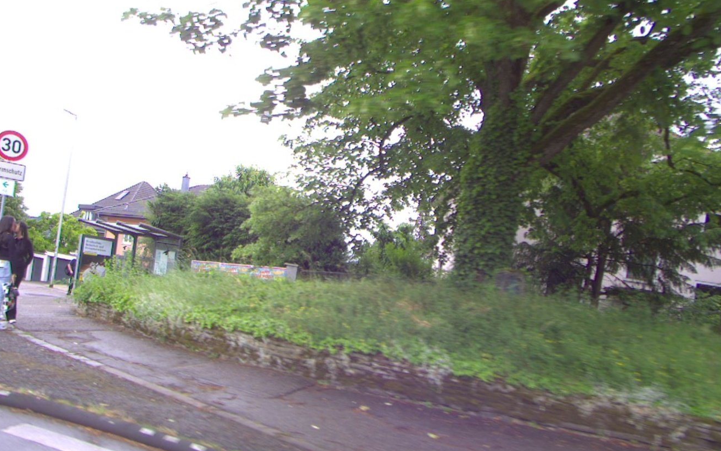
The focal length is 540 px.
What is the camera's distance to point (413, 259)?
57.3 ft

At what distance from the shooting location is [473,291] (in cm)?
950

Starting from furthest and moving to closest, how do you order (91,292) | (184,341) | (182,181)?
(182,181)
(91,292)
(184,341)

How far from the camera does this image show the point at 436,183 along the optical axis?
48.0 ft

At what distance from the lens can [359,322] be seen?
284 inches

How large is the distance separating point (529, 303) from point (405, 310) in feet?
5.64

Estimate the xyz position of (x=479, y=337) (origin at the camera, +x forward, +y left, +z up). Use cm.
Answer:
(704, -155, -140)

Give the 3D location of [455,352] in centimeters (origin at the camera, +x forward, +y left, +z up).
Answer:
(665, -117, -151)

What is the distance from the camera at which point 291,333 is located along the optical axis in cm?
716

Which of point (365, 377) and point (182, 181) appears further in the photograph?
point (182, 181)

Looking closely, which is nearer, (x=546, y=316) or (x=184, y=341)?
(x=546, y=316)

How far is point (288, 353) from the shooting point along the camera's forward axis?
7.01 m

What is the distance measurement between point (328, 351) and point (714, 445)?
170 inches

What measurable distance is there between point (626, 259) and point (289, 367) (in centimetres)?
1234

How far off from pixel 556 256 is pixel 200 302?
1131 centimetres

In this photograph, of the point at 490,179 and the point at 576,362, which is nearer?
the point at 576,362

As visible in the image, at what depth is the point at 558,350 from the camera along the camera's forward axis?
6851mm

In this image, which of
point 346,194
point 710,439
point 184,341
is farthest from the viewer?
point 346,194

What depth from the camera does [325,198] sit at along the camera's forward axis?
12718 millimetres

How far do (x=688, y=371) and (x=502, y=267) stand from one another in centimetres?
391

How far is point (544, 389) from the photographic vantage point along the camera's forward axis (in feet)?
20.0

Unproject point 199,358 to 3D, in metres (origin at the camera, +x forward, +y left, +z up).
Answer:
(7.54, 2.32, -1.84)

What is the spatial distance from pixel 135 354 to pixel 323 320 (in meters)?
2.77
